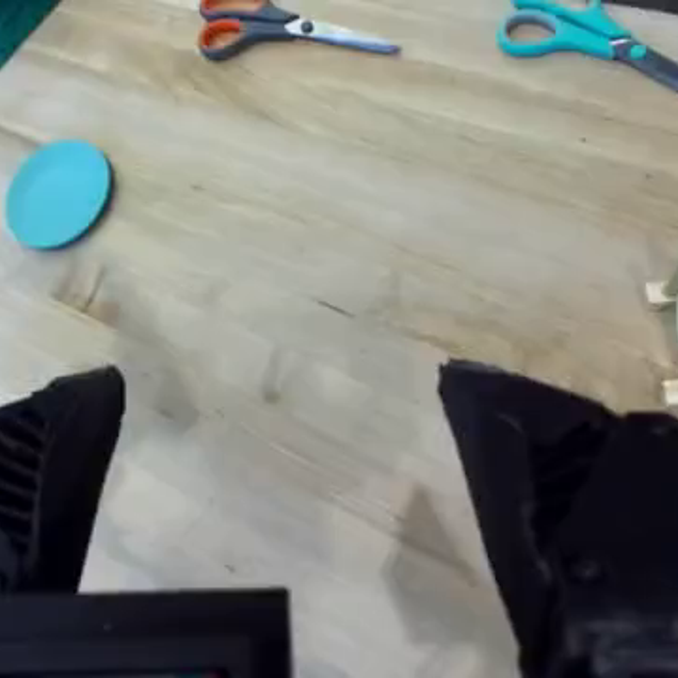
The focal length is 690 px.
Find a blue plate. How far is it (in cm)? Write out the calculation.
Position in the image: (57, 196)
Edges: (16, 236), (101, 151)
Apparent span = √((101 − 16)² + (236 − 151)²) = 120 px
True span ≈ 11.6 cm
Depth = focal length × true span / apparent span = 690 × 11.6 / 120 = 66.7 cm
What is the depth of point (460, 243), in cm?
52.8
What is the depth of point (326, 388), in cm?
52.5
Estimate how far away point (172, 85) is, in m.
0.666
